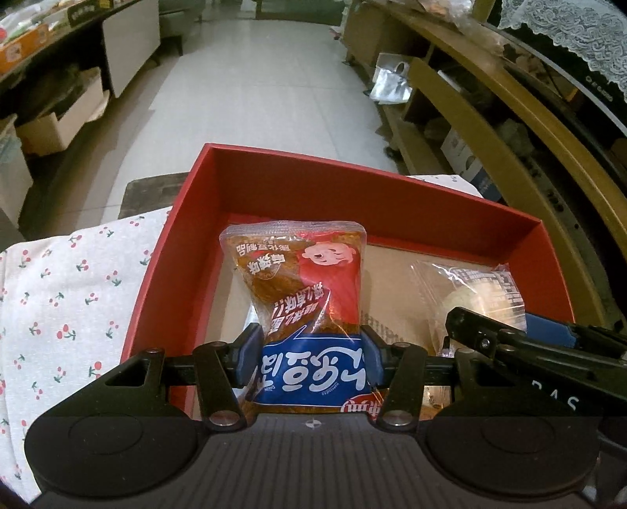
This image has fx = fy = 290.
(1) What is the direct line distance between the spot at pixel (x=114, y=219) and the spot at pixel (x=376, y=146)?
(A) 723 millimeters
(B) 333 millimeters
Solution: A
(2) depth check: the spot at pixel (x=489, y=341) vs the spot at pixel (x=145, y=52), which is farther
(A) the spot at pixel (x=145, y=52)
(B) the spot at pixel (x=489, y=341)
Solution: A
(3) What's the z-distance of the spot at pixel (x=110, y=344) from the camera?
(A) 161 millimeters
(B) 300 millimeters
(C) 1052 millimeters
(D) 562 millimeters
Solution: A
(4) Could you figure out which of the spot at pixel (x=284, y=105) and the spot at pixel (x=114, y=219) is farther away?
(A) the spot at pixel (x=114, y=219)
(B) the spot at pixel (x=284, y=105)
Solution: B
